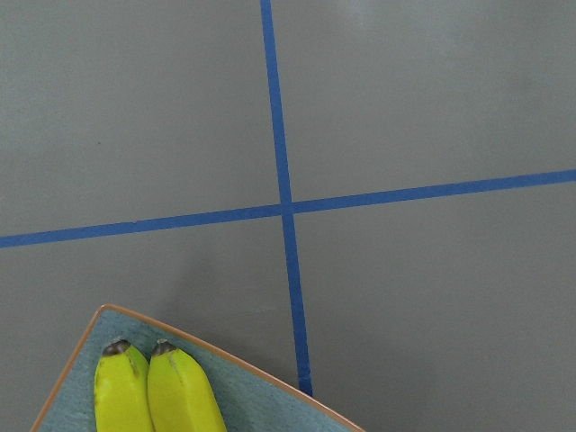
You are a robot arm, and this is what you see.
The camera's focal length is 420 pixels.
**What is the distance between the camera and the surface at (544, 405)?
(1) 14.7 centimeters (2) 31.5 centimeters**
2

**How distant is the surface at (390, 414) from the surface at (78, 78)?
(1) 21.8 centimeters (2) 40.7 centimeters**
2

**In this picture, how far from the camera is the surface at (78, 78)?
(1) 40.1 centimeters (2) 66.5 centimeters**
1

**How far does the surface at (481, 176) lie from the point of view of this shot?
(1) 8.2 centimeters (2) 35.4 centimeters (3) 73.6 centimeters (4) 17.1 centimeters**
2

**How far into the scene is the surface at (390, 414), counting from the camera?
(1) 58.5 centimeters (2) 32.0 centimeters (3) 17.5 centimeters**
2

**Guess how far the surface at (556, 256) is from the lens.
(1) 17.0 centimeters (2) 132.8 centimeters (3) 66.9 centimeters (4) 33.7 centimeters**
4

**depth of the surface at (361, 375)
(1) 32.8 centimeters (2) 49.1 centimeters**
1

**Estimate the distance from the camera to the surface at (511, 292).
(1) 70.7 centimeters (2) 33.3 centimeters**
2

